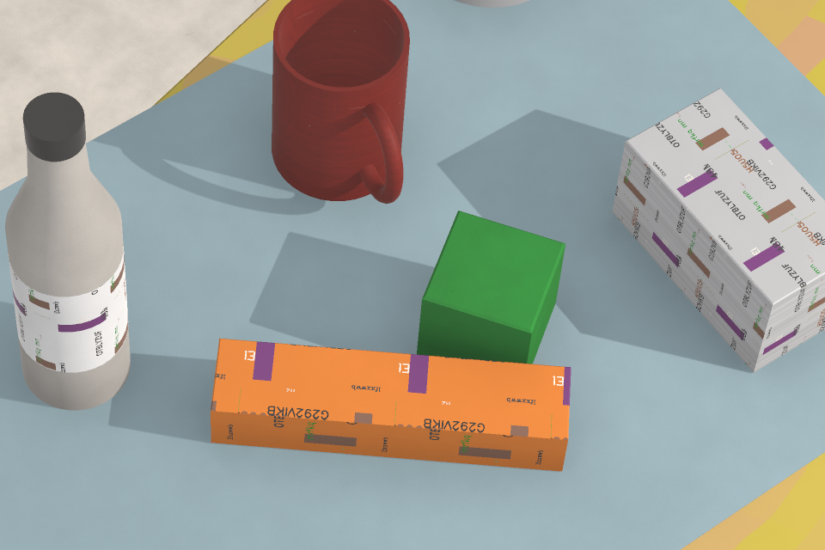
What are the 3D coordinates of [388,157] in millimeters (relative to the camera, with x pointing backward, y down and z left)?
(-1590, -65, 13)

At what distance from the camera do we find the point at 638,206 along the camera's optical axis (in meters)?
1.640

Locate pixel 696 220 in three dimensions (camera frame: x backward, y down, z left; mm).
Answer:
(-1586, -30, -157)

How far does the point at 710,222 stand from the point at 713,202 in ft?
0.045

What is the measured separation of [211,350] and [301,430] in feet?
0.277

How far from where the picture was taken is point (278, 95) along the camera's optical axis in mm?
1620

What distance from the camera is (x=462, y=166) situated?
168.6 cm

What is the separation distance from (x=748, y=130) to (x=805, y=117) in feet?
0.355

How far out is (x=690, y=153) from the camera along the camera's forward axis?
161.0cm

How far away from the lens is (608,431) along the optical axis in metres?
1.592

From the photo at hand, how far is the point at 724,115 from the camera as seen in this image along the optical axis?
1626mm

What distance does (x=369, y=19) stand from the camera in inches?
64.45

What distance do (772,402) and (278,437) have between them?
278 mm

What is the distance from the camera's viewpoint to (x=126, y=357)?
1.578 metres

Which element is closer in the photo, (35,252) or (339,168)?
(35,252)

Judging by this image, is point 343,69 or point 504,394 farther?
point 343,69

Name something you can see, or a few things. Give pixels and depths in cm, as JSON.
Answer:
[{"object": "mug", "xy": [334, 121], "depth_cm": 160.3}, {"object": "cube", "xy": [490, 292], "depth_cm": 156.3}]
